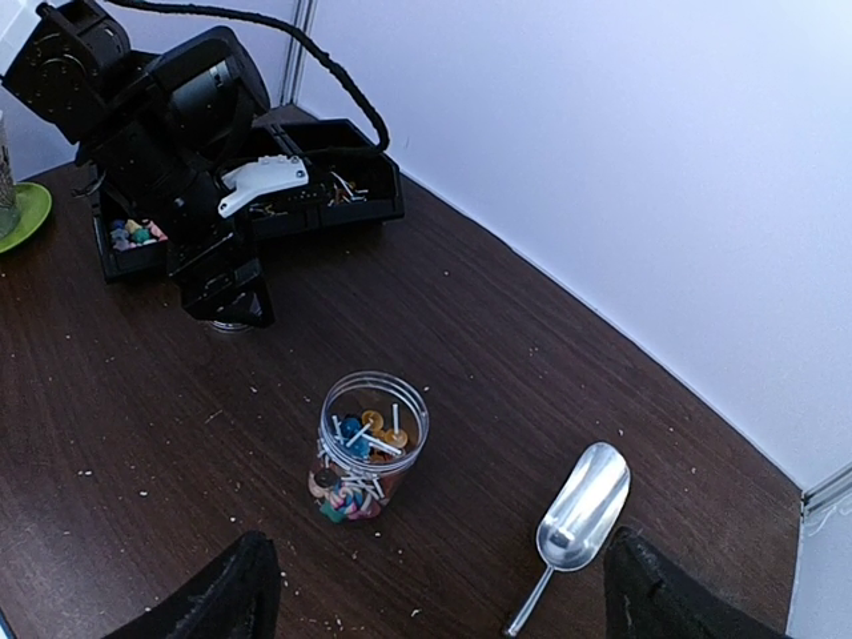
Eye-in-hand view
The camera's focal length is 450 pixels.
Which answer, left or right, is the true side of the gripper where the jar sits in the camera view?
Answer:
Left
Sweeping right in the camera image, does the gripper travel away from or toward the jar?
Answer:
Away from
